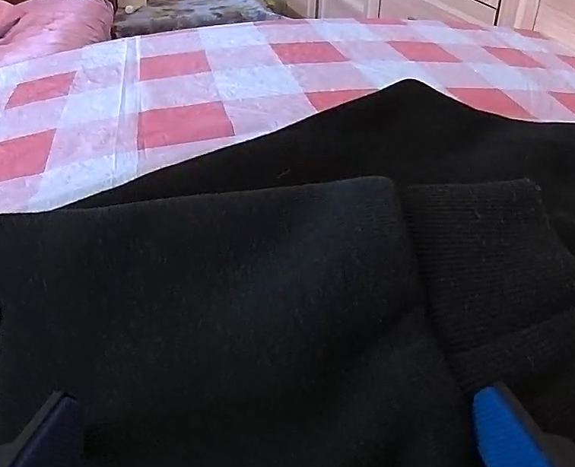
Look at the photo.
camera to the checked sheet at pixel column 50, row 122 distance pls
(in inches)
Answer: 11.2
In terms of distance to the camera, which is greater: the surface at column 399, row 140 or the surface at column 67, row 417?
Answer: surface at column 399, row 140
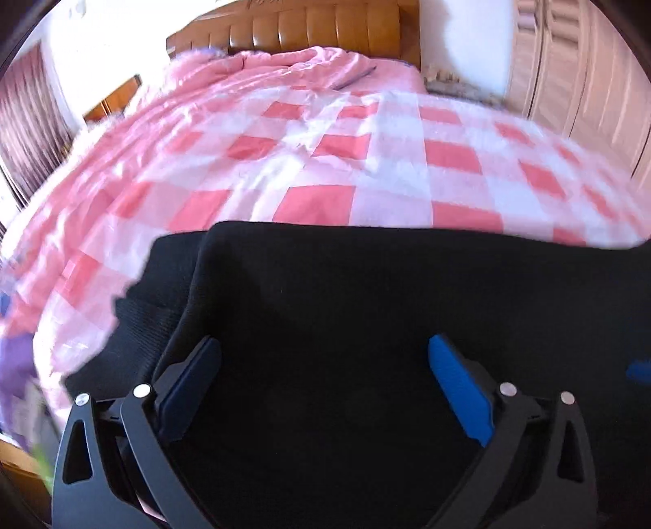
camera to the surface at column 120, row 291 distance pls
(in inches)
Answer: 6.6
In terms of distance to the camera, which is greater: the pink checked cover at pixel column 366, row 142 or the surface at column 280, row 469?
Answer: pink checked cover at pixel column 366, row 142
